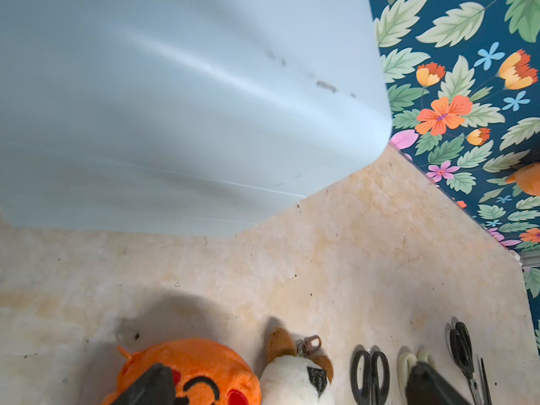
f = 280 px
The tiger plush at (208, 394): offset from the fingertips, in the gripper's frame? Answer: 47 mm to the left; 58 mm down; 31 mm forward
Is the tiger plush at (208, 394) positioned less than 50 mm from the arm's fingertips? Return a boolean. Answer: False
